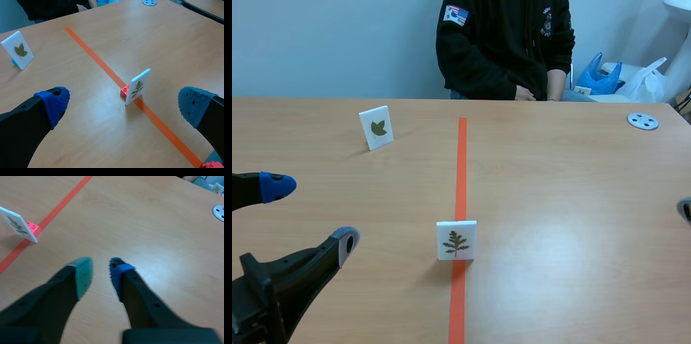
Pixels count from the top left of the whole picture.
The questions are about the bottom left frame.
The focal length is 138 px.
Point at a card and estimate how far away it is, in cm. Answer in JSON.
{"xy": [16, 224], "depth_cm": 29.1}
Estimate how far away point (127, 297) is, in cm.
9.3
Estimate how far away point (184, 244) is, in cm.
41.2
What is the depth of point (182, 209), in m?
0.474
